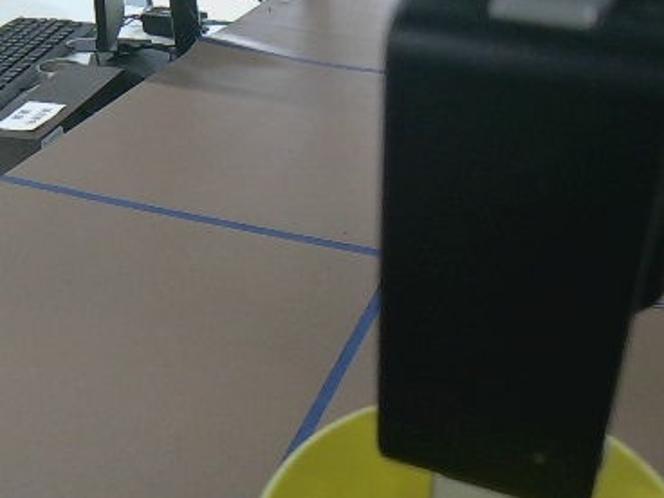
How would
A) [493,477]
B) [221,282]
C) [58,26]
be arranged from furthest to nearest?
[58,26] > [221,282] > [493,477]

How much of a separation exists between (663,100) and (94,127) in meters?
0.89

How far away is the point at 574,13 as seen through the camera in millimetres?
94

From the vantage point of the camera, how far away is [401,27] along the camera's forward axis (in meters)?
0.10

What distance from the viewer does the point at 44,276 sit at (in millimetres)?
686

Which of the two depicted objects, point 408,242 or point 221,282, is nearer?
point 408,242

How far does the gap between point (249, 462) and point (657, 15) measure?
460 millimetres

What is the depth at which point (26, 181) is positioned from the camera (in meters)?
0.82

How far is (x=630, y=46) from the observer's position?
0.293ft

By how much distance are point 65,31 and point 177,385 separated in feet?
3.38

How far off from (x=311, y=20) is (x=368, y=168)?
1.513 ft

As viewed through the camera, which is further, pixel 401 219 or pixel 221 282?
pixel 221 282

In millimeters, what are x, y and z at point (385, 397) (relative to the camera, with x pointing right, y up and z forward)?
(8, -22, 122)

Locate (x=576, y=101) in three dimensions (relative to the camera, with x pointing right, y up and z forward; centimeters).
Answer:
(2.7, 1.6, 9.1)

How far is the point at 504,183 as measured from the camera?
0.325ft

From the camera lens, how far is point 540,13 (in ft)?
0.31

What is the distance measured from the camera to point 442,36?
3.73 inches

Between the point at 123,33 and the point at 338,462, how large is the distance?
1249 millimetres

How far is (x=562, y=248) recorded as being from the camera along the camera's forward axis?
10.0 cm

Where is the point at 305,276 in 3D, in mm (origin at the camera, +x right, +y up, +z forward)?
(-21, -23, 683)

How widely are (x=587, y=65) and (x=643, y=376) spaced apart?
535 millimetres

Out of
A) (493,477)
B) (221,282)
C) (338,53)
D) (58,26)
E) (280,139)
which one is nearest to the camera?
(493,477)

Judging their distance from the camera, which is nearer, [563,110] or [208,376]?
[563,110]
